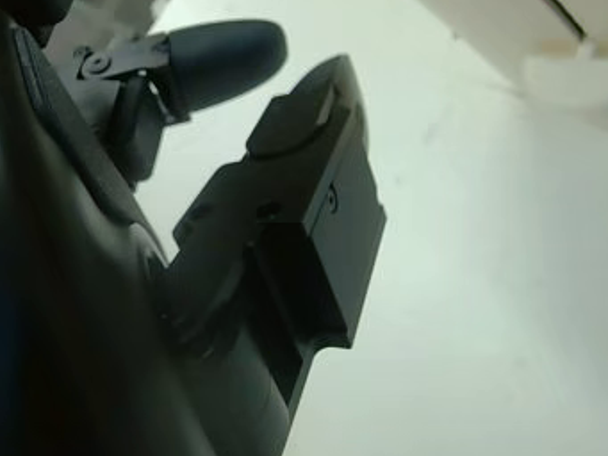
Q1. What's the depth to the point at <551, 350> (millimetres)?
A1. Approximately 263mm.

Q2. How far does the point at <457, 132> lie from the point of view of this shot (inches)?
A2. Around 12.3in.

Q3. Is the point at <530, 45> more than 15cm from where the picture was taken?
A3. Yes.

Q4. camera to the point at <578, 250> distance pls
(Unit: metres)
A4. I'd estimate 0.266m.

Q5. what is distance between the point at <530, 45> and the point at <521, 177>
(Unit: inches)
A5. Approximately 3.6in.

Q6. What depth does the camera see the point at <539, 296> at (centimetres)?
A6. About 27.1cm.

